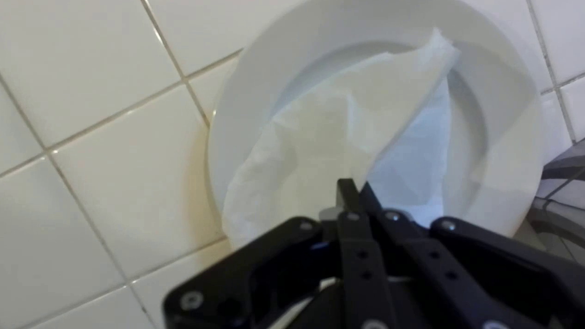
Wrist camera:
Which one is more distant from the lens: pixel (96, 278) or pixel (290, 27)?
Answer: Between pixel (96, 278) and pixel (290, 27), the one lying at greater depth is pixel (96, 278).
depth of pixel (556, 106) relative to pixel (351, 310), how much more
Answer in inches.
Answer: Pixel (556, 106) sits deeper in the scene than pixel (351, 310), by 6.1 in.
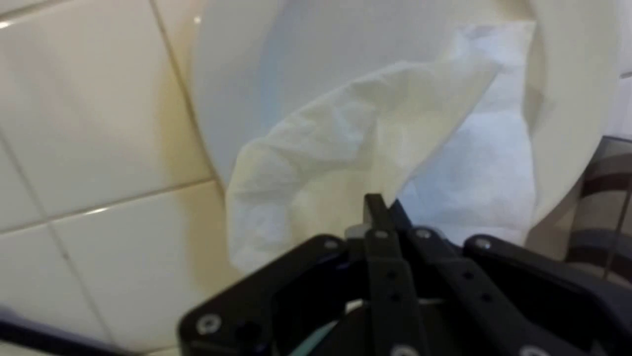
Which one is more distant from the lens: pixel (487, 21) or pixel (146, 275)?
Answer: Between pixel (487, 21) and pixel (146, 275), the one lying at greater depth is pixel (146, 275).
